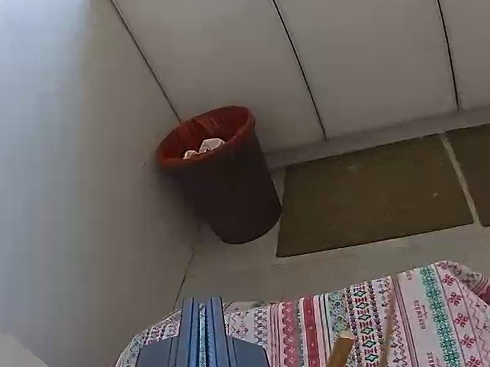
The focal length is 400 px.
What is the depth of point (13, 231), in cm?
62.9
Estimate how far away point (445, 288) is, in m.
0.422
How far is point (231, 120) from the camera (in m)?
1.058
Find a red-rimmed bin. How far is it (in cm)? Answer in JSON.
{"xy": [228, 187], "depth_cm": 97.1}
